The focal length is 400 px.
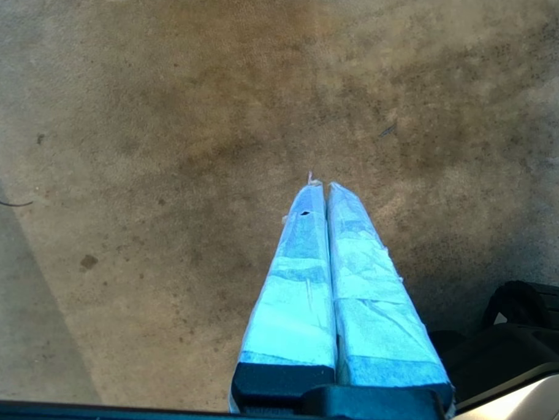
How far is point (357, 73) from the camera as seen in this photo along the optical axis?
1.624 ft

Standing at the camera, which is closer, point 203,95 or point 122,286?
point 203,95

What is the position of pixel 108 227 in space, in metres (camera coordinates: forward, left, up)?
(0.546, 0.234, -0.024)

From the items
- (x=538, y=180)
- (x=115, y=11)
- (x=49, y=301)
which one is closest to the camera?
(x=115, y=11)

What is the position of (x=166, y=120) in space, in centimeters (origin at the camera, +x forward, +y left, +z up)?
(51.2, 14.5, 11.4)

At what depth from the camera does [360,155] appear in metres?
0.517

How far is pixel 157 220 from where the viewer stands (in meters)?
0.542

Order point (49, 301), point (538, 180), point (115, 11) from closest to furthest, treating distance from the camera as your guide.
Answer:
1. point (115, 11)
2. point (538, 180)
3. point (49, 301)

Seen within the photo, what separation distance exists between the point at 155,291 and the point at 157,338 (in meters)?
0.074

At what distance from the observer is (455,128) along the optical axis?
50.8 cm

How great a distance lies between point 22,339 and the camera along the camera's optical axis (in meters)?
0.589

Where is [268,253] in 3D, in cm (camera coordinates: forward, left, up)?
(55.0, 1.5, -6.1)

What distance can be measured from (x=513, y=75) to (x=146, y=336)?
60.9 cm

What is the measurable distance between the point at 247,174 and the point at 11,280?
14.65 inches

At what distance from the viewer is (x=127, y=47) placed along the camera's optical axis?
0.494 meters

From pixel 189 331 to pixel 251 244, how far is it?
163 millimetres

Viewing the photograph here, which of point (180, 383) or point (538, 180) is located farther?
point (180, 383)

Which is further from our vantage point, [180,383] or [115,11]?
[180,383]

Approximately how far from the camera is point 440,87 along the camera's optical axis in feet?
1.630

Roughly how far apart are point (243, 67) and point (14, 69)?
0.287 meters

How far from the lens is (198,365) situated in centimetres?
59.1

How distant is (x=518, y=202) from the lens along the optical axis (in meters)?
0.528

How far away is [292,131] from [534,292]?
355mm
